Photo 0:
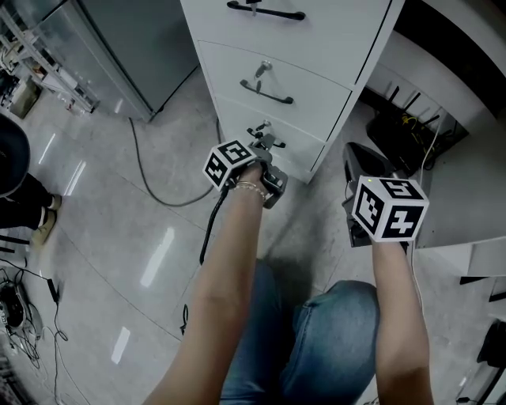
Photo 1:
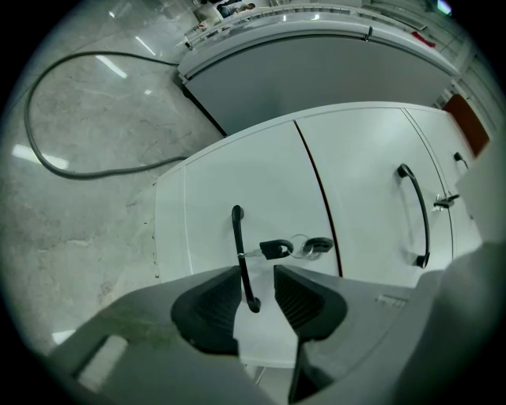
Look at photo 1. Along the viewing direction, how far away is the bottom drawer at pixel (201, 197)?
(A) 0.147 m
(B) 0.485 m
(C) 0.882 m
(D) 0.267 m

A

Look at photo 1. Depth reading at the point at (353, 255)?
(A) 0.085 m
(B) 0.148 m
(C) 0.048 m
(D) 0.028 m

A

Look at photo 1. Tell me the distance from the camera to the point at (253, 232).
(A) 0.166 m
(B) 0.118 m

B

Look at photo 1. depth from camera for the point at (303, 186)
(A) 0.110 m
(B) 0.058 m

A

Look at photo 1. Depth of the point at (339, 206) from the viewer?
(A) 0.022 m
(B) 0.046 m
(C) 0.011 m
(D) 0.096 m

D

